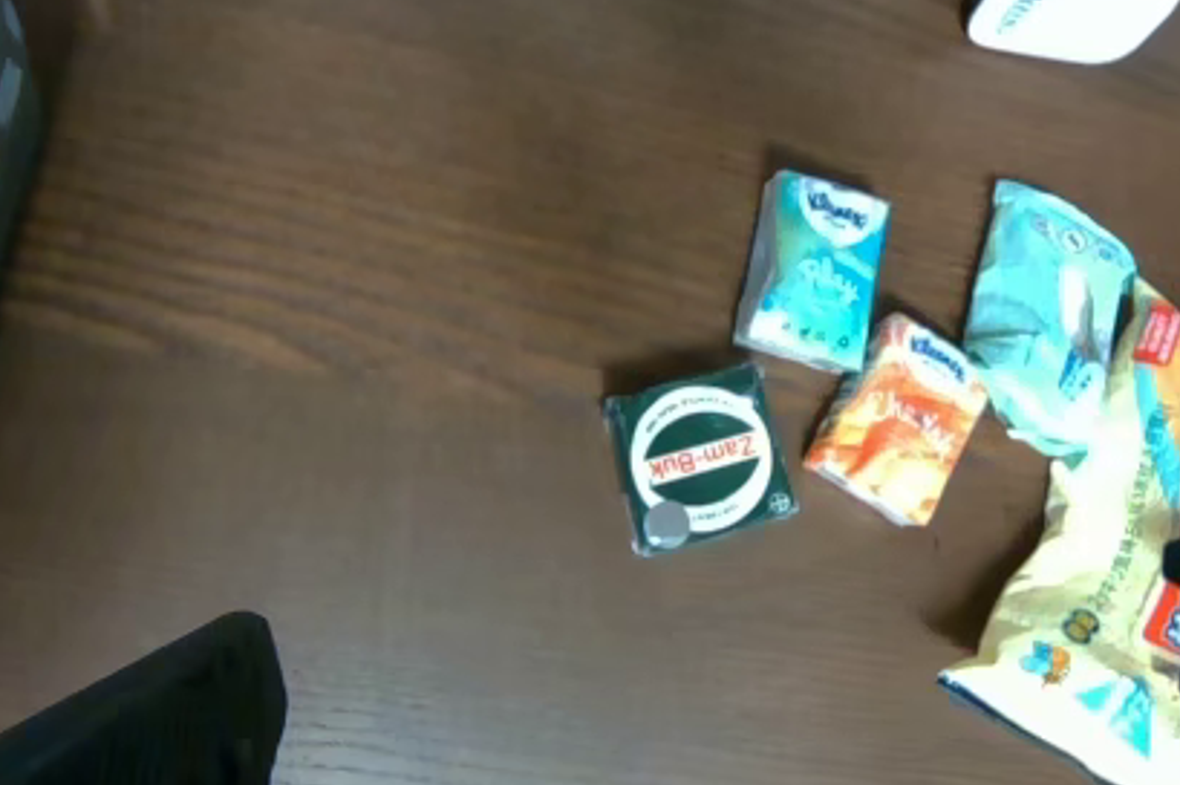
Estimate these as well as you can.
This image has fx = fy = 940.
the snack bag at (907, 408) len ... 7.4 cm
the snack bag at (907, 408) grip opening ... 5.2 cm
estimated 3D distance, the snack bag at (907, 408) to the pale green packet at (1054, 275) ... 9.1 cm
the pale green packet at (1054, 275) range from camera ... 40.3 cm
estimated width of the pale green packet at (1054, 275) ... 6.2 cm
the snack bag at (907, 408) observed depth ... 37.7 cm
